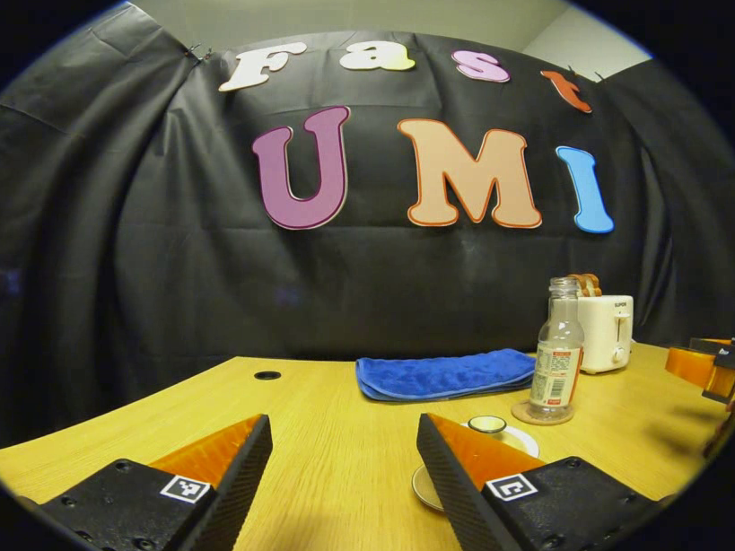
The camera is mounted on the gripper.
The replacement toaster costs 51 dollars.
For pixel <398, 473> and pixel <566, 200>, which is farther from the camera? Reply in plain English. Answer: Pixel <566, 200>, it's more distant.
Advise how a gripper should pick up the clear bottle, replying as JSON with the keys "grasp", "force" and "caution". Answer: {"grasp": "close the jaws around the sides of the body, keeping the bottle upright", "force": "gentle but firm", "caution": "it is tall and could tip over, so lift it straight up"}
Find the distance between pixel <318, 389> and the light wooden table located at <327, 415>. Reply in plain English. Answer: I'd say 106 mm.
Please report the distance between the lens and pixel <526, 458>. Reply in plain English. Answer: Looks like 83 mm.
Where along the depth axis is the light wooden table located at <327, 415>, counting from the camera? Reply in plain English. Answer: Roughly 337 mm from the viewpoint.
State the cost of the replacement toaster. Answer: 51 dollars
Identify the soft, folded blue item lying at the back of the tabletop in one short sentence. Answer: It is a folded blue towel or cloth.
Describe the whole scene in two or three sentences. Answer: A two-jawed gripper with orange and black fingers reaches over a light wooden table holding a folded blue cloth, a clear bottle on a round coaster, some dishes and a white toaster with bread in it. Behind the table hangs a black sheet decorated with colourful letters spelling "Fast UMI". Part of another orange and black device shows at the right edge.
